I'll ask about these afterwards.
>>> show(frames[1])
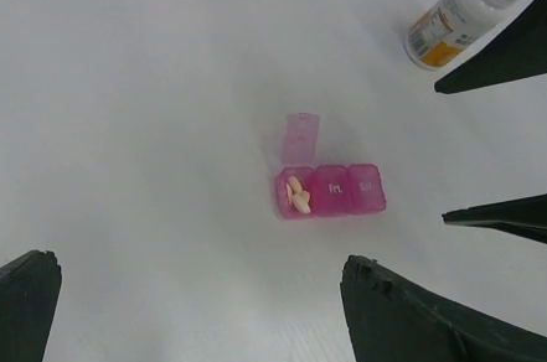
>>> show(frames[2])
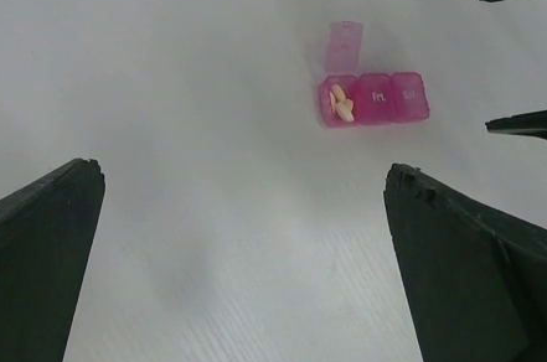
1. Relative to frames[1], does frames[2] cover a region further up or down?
down
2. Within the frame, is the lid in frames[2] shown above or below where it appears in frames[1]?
above
